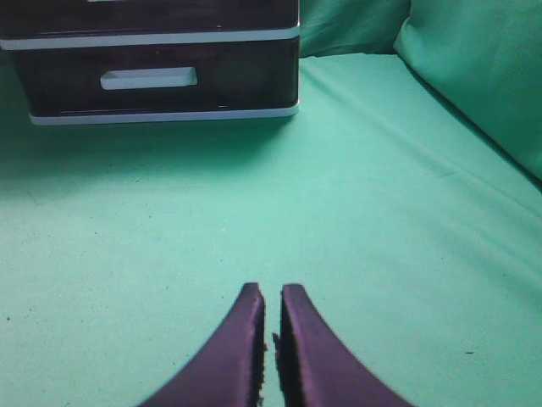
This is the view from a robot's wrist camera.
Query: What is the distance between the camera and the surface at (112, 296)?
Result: 29 cm
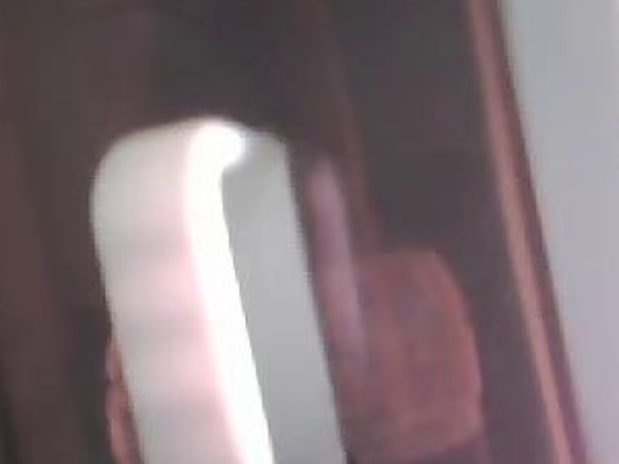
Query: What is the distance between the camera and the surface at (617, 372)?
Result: 11 cm
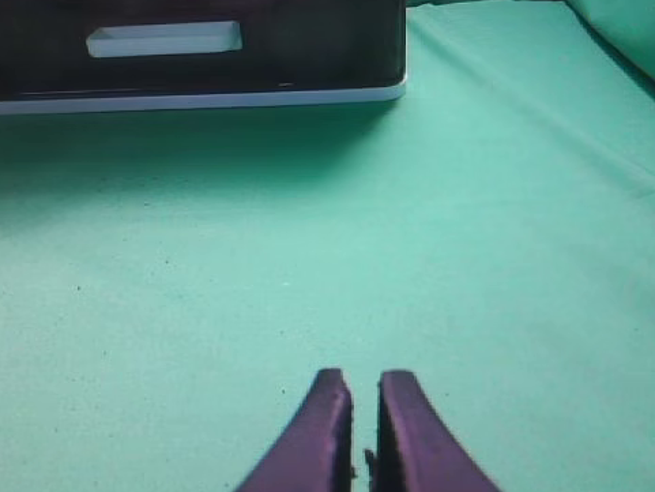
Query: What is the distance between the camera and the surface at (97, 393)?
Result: 29 cm
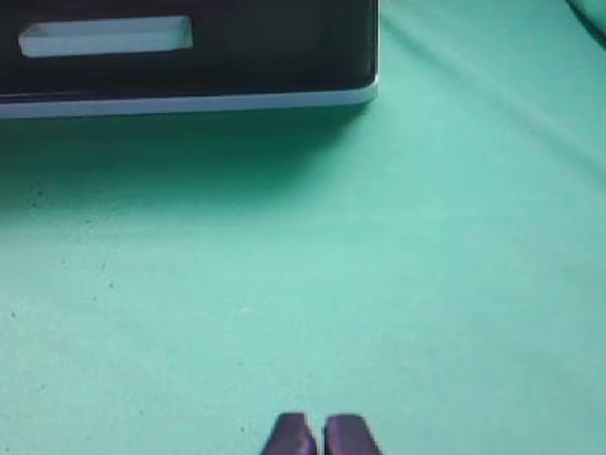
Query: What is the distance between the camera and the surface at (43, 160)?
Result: 46 cm
